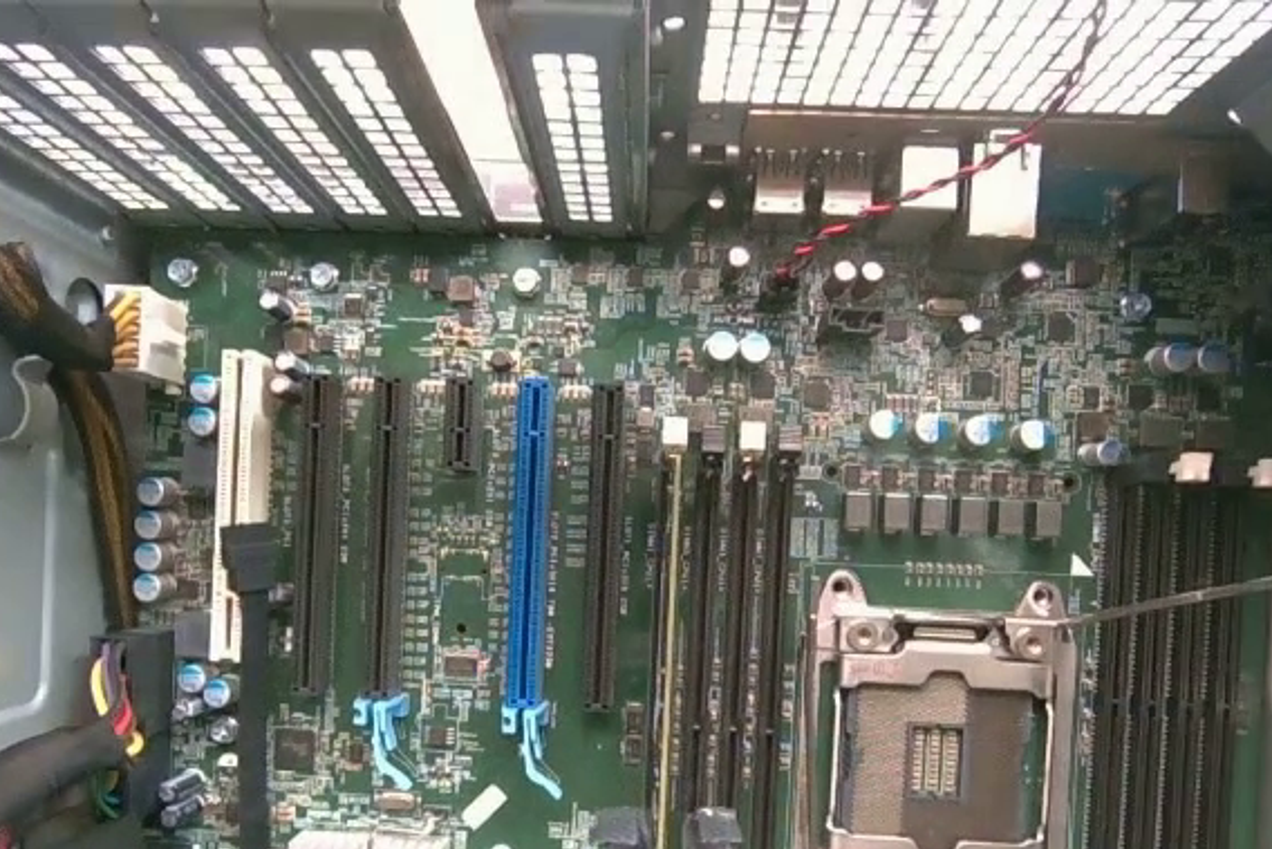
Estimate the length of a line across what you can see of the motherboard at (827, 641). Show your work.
Actual size ≈ 30.7 cm
Endpoints: (182, 658), (1259, 630)
Apparent size = sqrt((1259 - 182)^2 + (658 - 630)^2) = 1077 px
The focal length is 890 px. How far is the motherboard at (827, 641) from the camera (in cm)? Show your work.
Distance = focal length * actual size / apparent size = 890 * 30.7 / 1077 = 25.4 cm
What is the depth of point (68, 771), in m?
0.194
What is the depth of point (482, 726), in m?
0.254
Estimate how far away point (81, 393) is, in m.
0.228
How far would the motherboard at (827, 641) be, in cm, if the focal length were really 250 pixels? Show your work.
Distance = focal length * actual size / apparent size = 250 * 30.7 / 1077 = 7.1 cm
